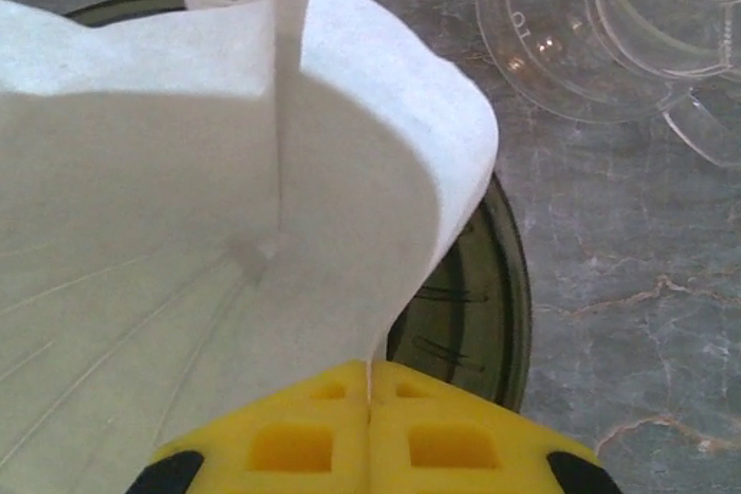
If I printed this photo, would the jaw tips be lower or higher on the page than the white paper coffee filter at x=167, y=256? Lower
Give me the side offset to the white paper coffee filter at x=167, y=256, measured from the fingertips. Left 45 millimetres
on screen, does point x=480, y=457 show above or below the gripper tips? Below
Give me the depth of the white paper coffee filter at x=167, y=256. 122 millimetres
